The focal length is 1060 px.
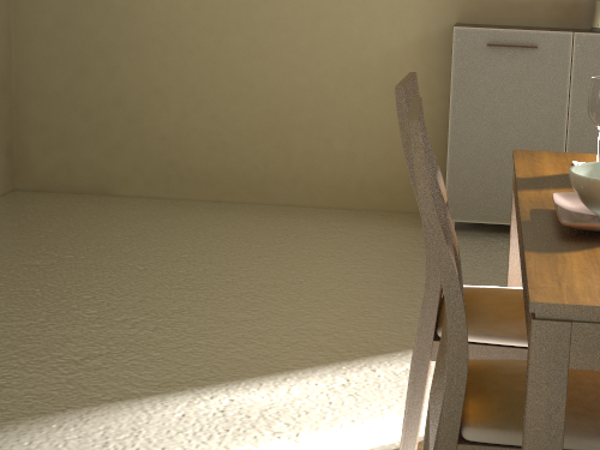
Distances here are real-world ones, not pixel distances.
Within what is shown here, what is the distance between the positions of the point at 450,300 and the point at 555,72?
11.2ft

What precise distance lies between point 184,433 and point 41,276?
1.64 metres

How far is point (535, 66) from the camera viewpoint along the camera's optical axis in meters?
5.02

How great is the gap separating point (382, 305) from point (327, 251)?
0.81 metres

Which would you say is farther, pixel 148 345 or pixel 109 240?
pixel 109 240

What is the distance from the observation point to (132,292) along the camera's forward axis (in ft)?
13.9

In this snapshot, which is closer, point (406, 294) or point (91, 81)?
point (406, 294)

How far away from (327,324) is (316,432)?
911 millimetres

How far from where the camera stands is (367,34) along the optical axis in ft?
17.9

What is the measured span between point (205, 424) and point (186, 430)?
0.06 metres

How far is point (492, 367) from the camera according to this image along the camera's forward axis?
2.16 metres

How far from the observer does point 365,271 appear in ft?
14.9

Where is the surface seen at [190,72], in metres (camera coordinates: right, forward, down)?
(-0.58, 5.68, -0.81)

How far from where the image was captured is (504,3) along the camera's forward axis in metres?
5.30

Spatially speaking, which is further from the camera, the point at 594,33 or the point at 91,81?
the point at 91,81

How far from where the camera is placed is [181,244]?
4951 millimetres

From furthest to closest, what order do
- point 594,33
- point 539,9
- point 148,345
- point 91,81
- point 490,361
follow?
point 91,81 > point 539,9 > point 594,33 > point 148,345 > point 490,361

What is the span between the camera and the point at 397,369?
3.46 metres

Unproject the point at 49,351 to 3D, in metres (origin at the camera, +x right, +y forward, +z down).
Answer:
(-0.80, 3.61, 0.40)

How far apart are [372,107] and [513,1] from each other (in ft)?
2.99

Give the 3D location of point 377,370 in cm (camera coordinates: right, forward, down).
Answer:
(25, 345, 47)

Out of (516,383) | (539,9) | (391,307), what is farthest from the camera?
(539,9)

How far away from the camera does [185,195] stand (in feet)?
19.2
